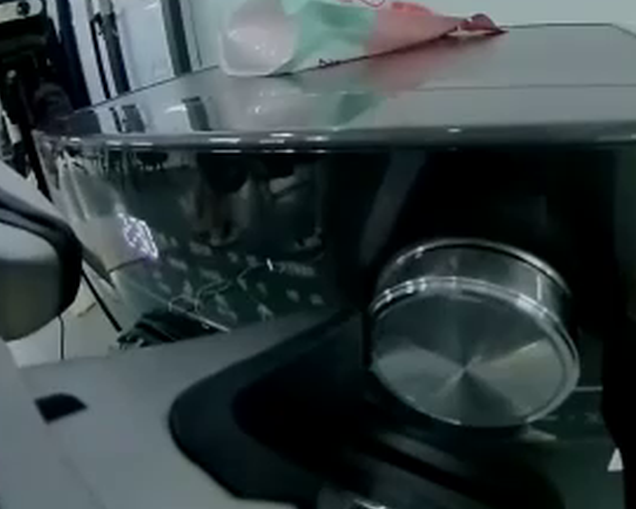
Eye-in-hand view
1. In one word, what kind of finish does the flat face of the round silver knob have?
Brushed
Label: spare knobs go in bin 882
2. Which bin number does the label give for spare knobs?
The label gives bin 882.
3. How much distance separates the camera from point x=224, y=235? Use millimetres. Number only.
149
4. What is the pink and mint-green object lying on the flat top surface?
It is a plastic bag or wrapper.
5. How far is point x=451, y=41 from where the picture was taken? Use millimetres. Number only.
285
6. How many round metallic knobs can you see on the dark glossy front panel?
There is one round metallic knob.
7. Does the dial at x=472, y=334 lie farther from the camera than point x=592, y=19? Yes or no?
No
